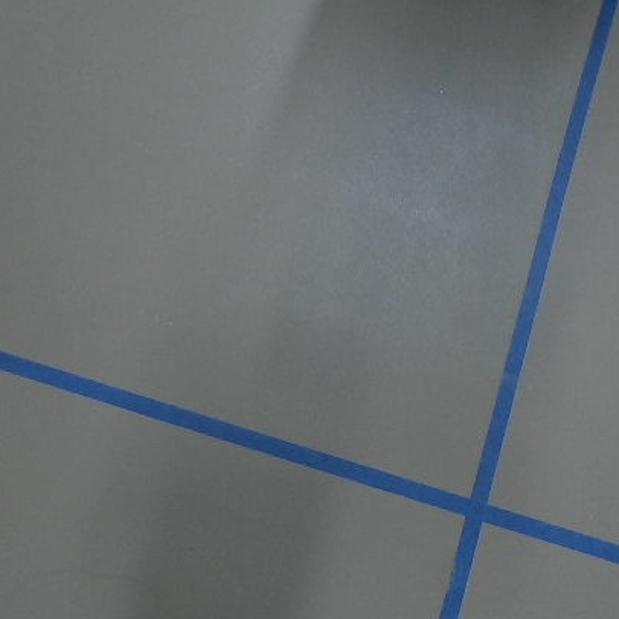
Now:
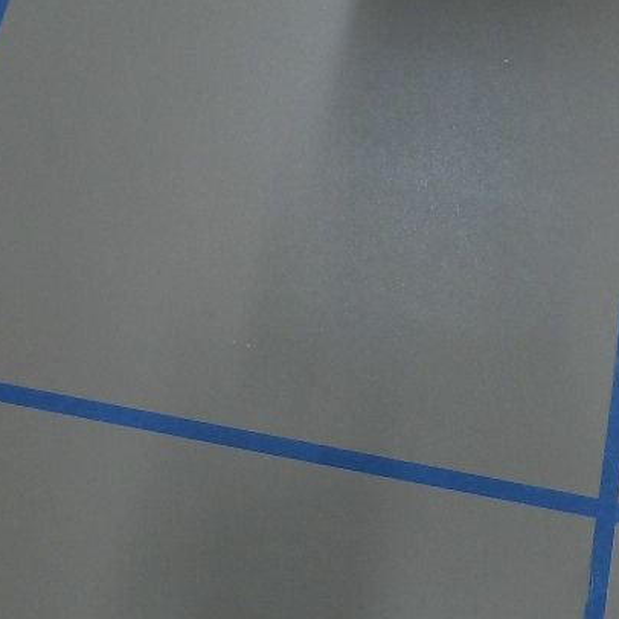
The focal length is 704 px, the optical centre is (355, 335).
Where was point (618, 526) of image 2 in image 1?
[483, 526]
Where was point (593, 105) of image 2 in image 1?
[516, 143]
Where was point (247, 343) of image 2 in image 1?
[169, 321]
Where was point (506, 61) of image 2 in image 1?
[443, 93]
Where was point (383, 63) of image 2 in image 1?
[330, 79]
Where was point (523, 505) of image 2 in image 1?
[402, 497]
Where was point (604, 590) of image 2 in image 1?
[463, 581]
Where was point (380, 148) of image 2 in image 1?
[316, 157]
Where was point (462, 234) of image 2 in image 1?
[381, 245]
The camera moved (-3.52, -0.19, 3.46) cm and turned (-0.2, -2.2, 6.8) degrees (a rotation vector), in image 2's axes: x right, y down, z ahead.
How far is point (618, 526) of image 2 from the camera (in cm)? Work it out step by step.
Match in image 1: (483, 526)
Lens distortion: small
Corrected for the turn = (483, 526) rotated by (0.2, 2.2, -6.8) degrees = (533, 507)
Shift in x = 533 - 618 = -85 px
Pixels from centre = 533 - 355 = 178 px
Depth = (focal length × move right - pixels from centre × move ahead) / shift = (704 × (-3.52) - 178 × 3.46) / (-85) = (-2478.08 - 615.88) / (-85) = -3093.96 / (-85) = 36.4 cm
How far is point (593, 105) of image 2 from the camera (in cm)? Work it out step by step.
Match in image 1: (516, 143)
Lens distortion: small
Corrected for the turn = (516, 143) rotated by (0.2, 2.2, -6.8) degrees = (520, 119)
Shift in x = 520 - 593 = -73 px
Pixels from centre = 520 - 355 = 165 px
Depth = (focal length × move right - pixels from centre × move ahead) / shift = (704 × (-3.52) - 165 × 3.46) / (-73) = (-2478.08 - 570.9) / (-73) = -3048.98 / (-73) = 41.8 cm
